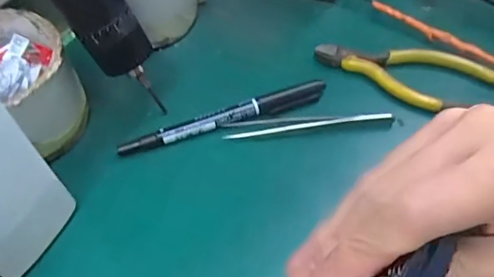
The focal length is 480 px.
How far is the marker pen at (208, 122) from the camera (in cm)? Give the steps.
Edge pixels: (118, 150), (324, 88)
True size across the view ≈ 13.9 cm
Size in the image = √((324 - 118)² + (150 - 88)²) = 215 px
Depth = focal length × true size / size in the image = 480 × 13.9 / 215 = 31.0 cm
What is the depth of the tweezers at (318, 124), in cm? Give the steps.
Edge pixels: (223, 137), (393, 114)
True size across the view ≈ 10.9 cm
Size in the image = √((393 - 223)² + (137 - 114)²) = 172 px
Depth = focal length × true size / size in the image = 480 × 10.9 / 172 = 30.4 cm
